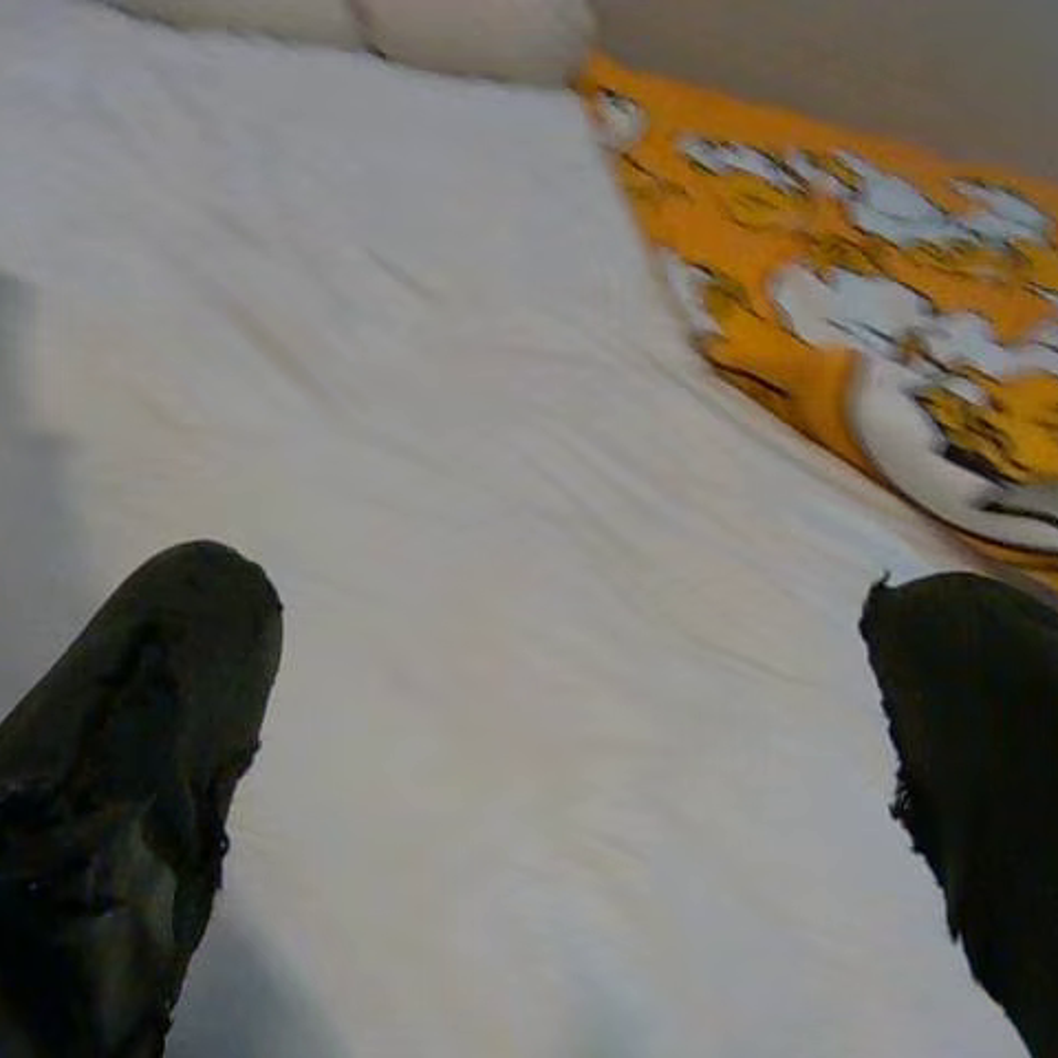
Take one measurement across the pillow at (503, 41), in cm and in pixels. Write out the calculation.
Real size ≈ 24.1 cm
Endpoints: (369, 41), (589, 41)
Apparent size = 589 - 369 = 220 px
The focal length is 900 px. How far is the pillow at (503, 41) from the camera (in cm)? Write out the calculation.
Distance = focal length · real size / apparent size = 900 · 24.1 / 220 = 98.6 cm
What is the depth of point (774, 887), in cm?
32.1
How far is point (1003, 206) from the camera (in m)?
0.977
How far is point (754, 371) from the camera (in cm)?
57.2
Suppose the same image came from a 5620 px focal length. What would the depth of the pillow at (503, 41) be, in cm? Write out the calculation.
Distance = focal length · real size / apparent size = 5620 · 24.1 / 220 = 615.6 cm
